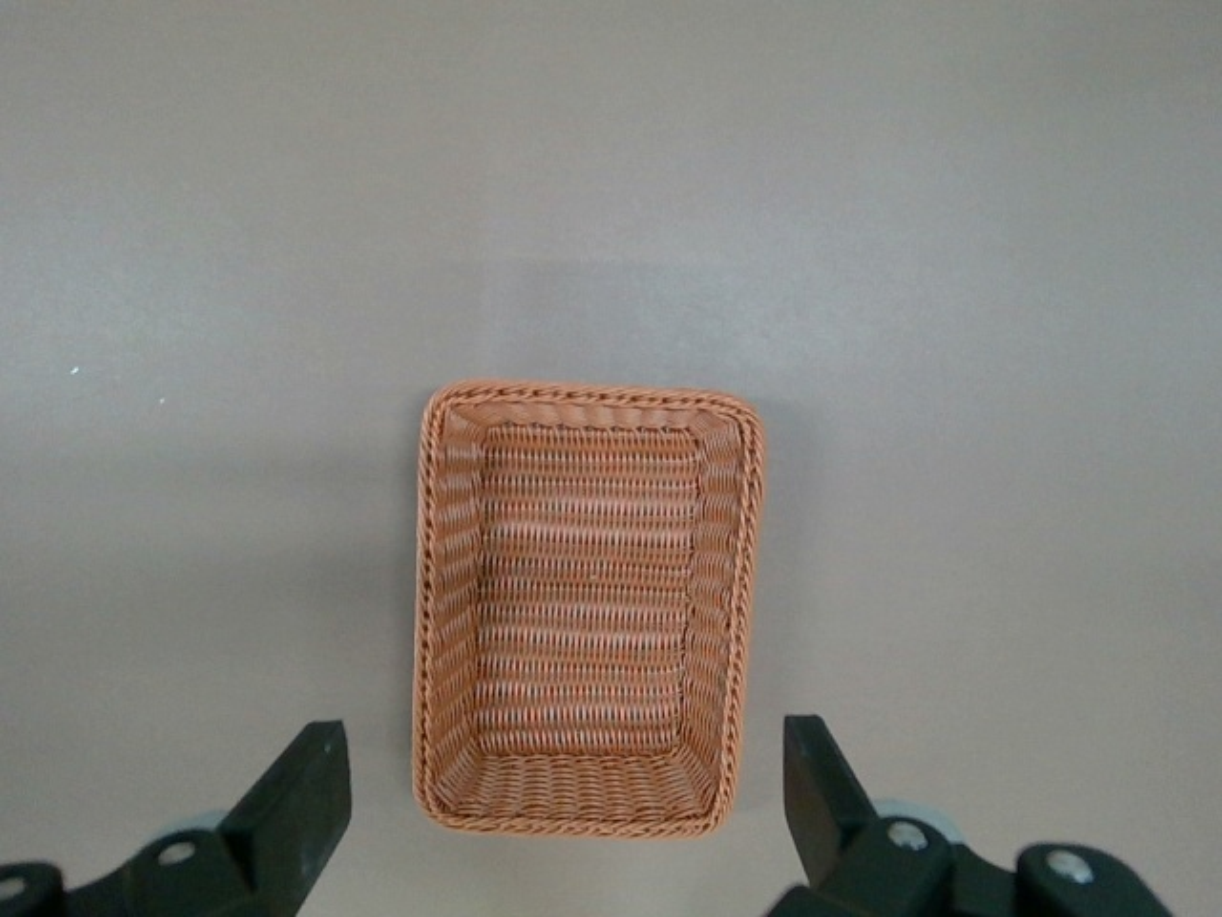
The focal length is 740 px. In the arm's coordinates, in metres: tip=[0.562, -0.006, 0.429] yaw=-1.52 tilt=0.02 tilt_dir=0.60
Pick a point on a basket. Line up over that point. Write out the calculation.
Basket: at (592, 514)
Spot straight below the gripper: (601, 482)
Error right in the picture ≈ -0.007 m
Error up in the picture ≈ -0.027 m
Picture right, in the arm's axes = (cos(yaw), sin(yaw)) = (cos(-1.52), sin(-1.52)) = (0.051, -0.999)
Picture up, in the arm's axes = (-sin(yaw), cos(yaw)) = (0.999, 0.051)
Move = error right × picture right + error up × picture up = -0.007 × (0.051, -0.999) + (-0.027) × (0.999, 0.051) = (-0.027, 0.006) m
New position = tip + move = (0.562, -0.006) + (-0.027, 0.006) = (0.535, 0.000) m
Distance to move = √((-0.027)² + 0.006²) = 0.028 m
Already lined up (within 0.02 m)? 0.028 ≥ 0.02, so no
